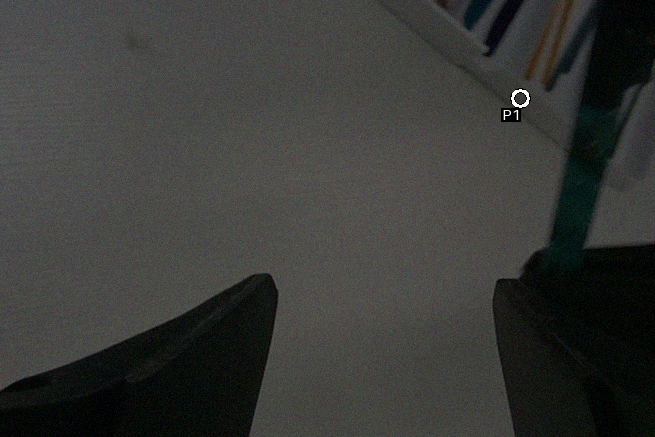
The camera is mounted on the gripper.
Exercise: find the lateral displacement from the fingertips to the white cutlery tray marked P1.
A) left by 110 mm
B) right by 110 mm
B
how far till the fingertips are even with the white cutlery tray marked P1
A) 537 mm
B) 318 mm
B
